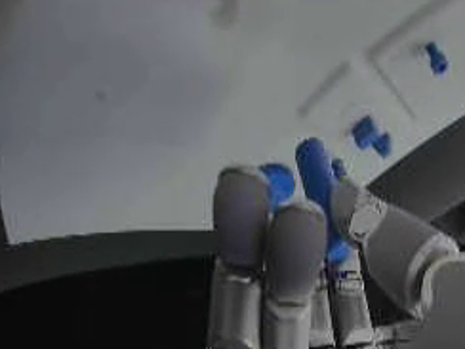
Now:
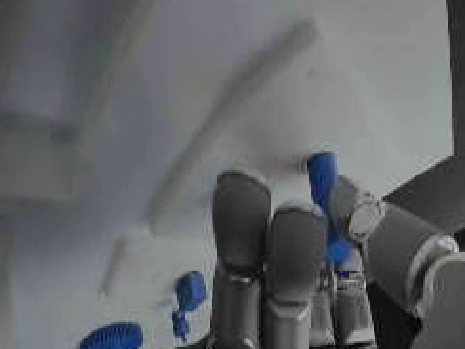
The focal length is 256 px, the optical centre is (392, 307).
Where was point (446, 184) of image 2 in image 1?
out of view
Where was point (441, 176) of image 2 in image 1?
out of view
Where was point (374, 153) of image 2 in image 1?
out of view
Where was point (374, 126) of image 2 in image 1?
out of view
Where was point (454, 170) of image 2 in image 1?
out of view
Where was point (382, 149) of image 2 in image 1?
out of view
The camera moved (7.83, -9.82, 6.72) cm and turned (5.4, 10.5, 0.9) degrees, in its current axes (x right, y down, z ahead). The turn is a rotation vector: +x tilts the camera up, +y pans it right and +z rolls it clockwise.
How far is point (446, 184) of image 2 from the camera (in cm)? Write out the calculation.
Same point in image 1: out of view, so can't triangulate
Estimated depth ≈ 29.0 cm
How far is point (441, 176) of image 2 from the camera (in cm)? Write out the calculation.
Same point in image 1: out of view, so can't triangulate
Estimated depth ≈ 26.2 cm
